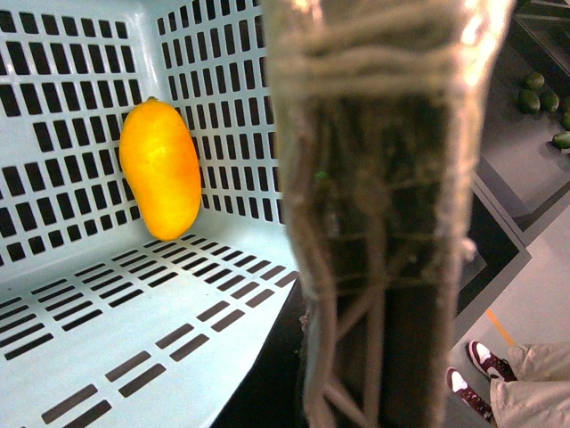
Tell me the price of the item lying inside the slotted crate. I can't tell its price from the photo.
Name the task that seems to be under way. Handling produce with a crate
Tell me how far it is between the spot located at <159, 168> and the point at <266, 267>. 11.0cm.
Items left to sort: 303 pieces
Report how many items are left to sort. 303 pieces
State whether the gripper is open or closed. I can't tell for sure, because only a blurry part of the gripper is clearly in view.
